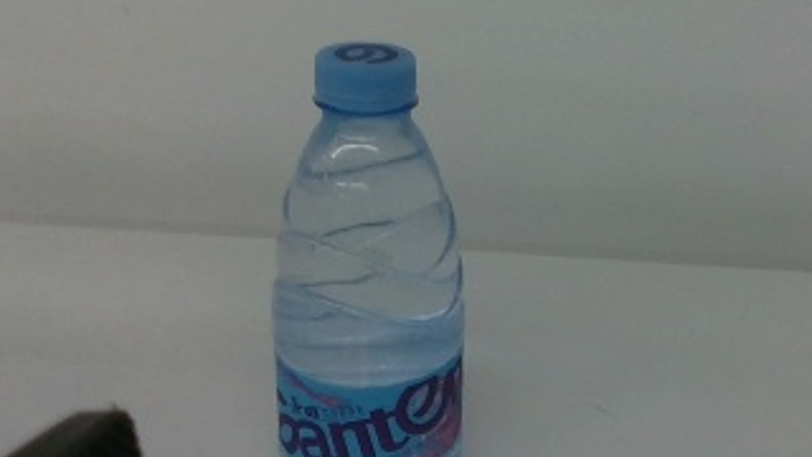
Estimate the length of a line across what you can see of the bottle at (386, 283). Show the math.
Actual size ~ 6.0 cm
Endpoints: (275, 283), (460, 283)
Size in the image = 460 - 275 = 185 px
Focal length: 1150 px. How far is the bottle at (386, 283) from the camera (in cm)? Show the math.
Distance from the camera = focal length * actual size / size in the image = 1150 * 6.0 / 185 = 37.3 cm
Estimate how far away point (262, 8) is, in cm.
60.9
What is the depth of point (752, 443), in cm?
47.1
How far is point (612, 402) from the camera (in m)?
0.49
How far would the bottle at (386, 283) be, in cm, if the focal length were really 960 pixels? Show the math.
Distance from the camera = focal length * actual size / size in the image = 960 * 6.0 / 185 = 31.1 cm
